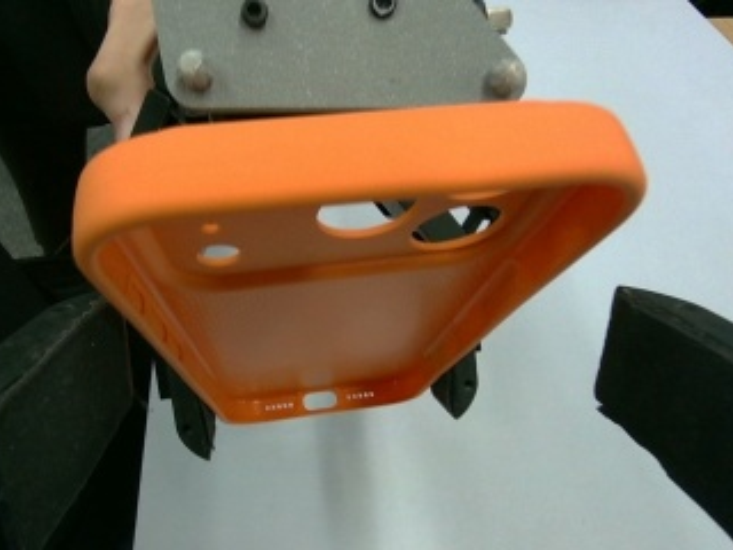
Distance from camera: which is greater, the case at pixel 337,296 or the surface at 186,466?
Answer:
surface at 186,466
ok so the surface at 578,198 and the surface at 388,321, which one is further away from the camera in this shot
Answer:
surface at 388,321
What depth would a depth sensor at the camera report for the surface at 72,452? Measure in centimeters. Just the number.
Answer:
7.9
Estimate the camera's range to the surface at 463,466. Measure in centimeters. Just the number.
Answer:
23.8
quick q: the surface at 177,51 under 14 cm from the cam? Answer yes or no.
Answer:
yes
